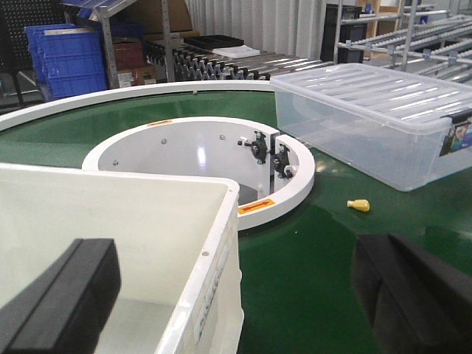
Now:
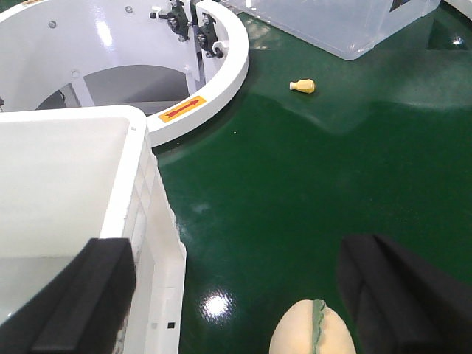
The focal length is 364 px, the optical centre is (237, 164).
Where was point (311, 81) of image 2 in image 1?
[366, 201]
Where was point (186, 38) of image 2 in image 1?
[263, 162]
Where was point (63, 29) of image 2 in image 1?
[171, 145]
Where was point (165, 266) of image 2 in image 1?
[226, 320]
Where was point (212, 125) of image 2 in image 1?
[278, 224]
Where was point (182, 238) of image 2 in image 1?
[242, 304]
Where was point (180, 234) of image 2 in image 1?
[241, 300]
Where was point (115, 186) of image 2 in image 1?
[217, 218]
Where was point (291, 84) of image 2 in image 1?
[348, 202]
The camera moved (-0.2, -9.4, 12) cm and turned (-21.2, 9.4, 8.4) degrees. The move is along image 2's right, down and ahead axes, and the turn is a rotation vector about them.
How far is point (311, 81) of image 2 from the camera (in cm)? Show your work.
In image 1: (366, 201)
Lens distortion: small
Corrected for the turn = (366, 201) rotated by (21.2, -9.4, -8.4) degrees = (299, 50)
Disparity in y = 50 - 81 = -31 px
Pixels from centre = 50 - 164 = -114 px
Depth = (focal length × move down - pixels from centre × move ahead) / disparity = (364 × (-9.4) - (-114) × 12) / (-31) = (-3421.6 - (-1368)) / (-31) = -2053.6 / (-31) = 66.2 cm
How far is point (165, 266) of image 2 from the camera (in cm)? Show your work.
In image 1: (226, 320)
Lens distortion: small
Corrected for the turn = (226, 320) rotated by (21.2, -9.4, -8.4) degrees = (180, 182)
Disparity in y = 182 - 266 = -84 px
Pixels from centre = 182 - 164 = 18 px
Depth = (focal length × move down - pixels from centre × move ahead) / disparity = (364 × (-9.4) - 18 × 12) / (-84) = (-3421.6 - 216) / (-84) = -3637.6 / (-84) = 43.3 cm
